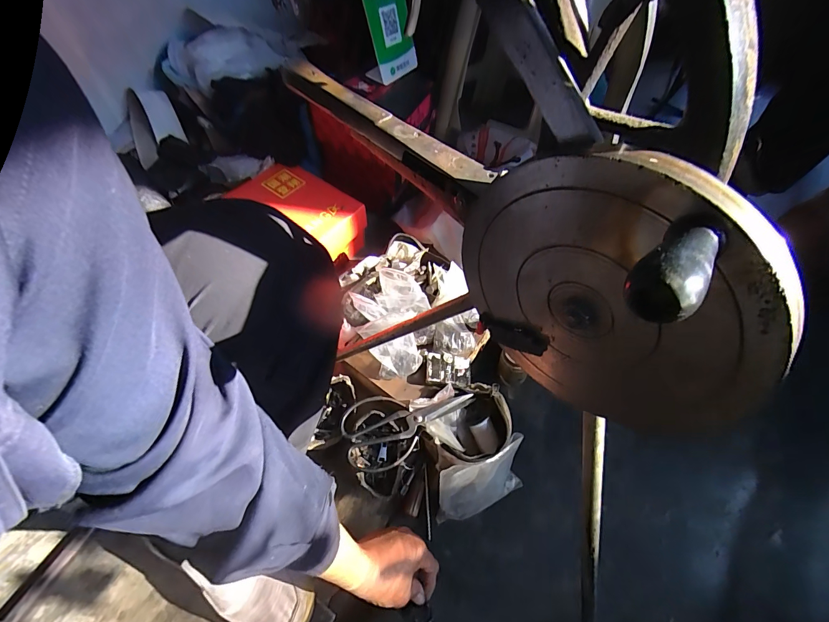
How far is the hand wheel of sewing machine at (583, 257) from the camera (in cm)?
20.4
